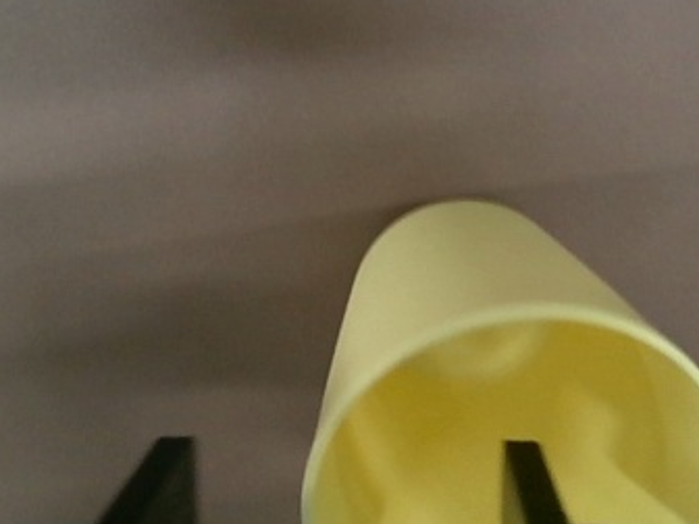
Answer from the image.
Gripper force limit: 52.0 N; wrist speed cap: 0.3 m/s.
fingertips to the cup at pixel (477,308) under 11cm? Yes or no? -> yes
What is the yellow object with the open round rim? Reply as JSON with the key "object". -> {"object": "cup"}
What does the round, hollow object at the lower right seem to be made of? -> It seems to be made of plastic.
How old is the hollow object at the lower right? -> I can't tell its age from the photo.
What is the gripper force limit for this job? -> 52.0 N
